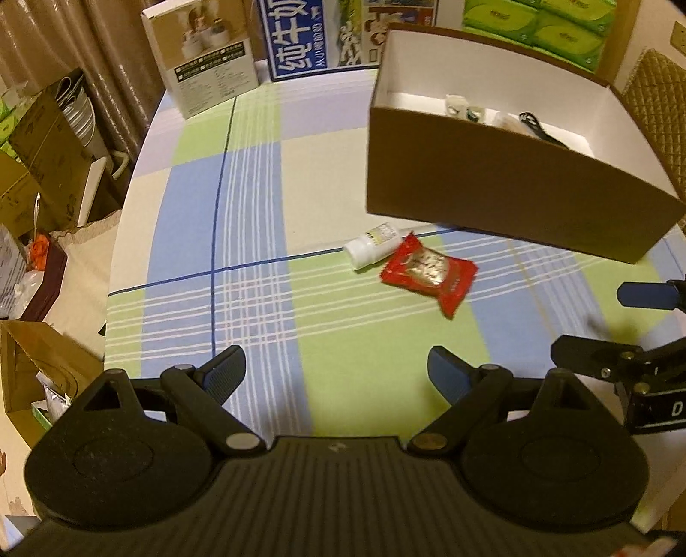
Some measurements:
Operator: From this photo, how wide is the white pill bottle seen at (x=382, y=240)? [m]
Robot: roughly 0.026 meters
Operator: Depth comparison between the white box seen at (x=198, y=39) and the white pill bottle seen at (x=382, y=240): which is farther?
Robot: the white box
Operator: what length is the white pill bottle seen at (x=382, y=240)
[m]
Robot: roughly 0.048 meters
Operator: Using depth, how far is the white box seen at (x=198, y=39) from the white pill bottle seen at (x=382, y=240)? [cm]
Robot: roughly 36.9 centimeters
